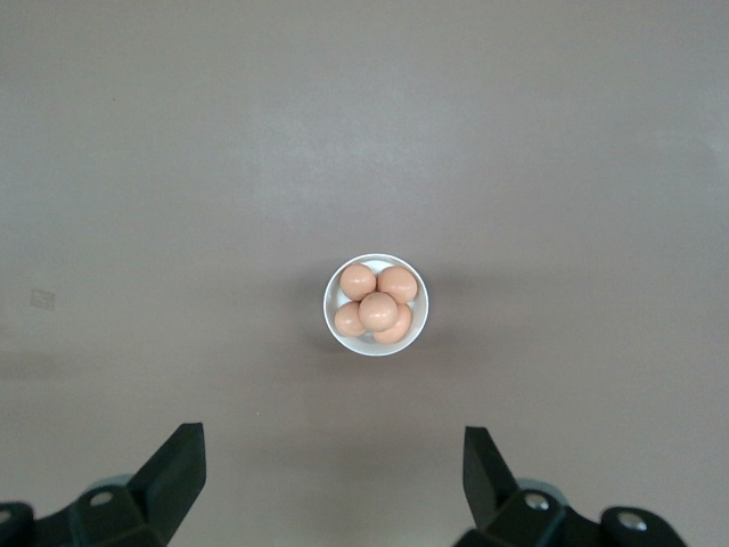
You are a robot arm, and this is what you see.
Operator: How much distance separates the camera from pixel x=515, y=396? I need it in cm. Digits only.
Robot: 57.1
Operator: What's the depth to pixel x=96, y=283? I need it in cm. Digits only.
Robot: 54.4
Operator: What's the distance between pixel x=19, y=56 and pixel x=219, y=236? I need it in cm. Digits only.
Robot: 30.1
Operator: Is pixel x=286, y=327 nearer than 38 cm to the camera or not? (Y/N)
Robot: N.
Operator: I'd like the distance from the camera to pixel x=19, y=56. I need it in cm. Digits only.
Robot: 50.3
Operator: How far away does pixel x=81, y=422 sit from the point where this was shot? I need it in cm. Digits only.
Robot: 57.2
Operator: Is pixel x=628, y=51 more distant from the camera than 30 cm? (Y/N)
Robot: Y.
